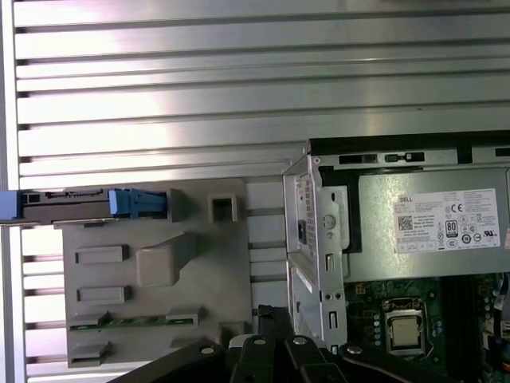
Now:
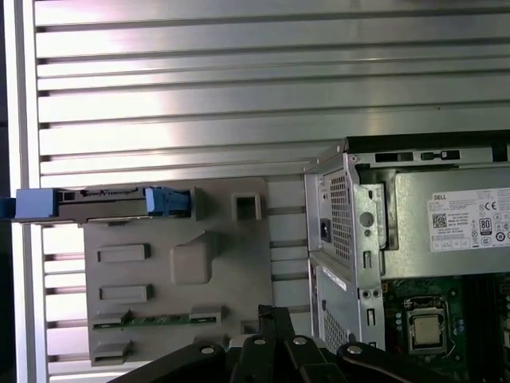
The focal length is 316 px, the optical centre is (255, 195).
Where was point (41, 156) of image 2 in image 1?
[20, 158]
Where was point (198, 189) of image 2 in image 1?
[177, 190]
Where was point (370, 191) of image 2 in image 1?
[332, 193]
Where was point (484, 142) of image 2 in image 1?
[450, 144]
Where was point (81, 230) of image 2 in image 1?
[60, 231]
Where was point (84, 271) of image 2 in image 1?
[62, 272]
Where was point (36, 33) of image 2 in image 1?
[15, 35]
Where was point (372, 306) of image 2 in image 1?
[334, 309]
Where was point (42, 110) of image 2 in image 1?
[22, 111]
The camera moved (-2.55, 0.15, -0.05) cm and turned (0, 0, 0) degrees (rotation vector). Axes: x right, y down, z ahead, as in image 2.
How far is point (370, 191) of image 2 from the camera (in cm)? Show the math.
Match in image 1: (332, 193)
Lens distortion: small
Without the rotation = (332, 193) rotated by (0, 0, 0) degrees = (332, 193)
Disparity in x = 332 - 370 = -38 px
Pixels from centre = 332 - 255 = 77 px
Depth = (focal length · move right - pixels from centre · move ahead) / disparity = (316 · (-2.55) - 77 · (-0.05)) / (-38) = (-805.8 - (-3.85)) / (-38) = -801.95 / (-38) = 21.1 cm
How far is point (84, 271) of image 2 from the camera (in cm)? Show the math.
Match in image 1: (62, 272)
Lens distortion: small
Without the rotation = (62, 272) rotated by (0, 0, 0) degrees = (62, 272)
Disparity in x = 62 - 84 = -22 px
Pixels from centre = 62 - 255 = -193 px
Depth = (focal length · move right - pixels from centre · move ahead) / disparity = (316 · (-2.55) - (-193) · (-0.05)) / (-22) = (-805.8 - 9.65) / (-22) = -815.45 / (-22) = 37.1 cm
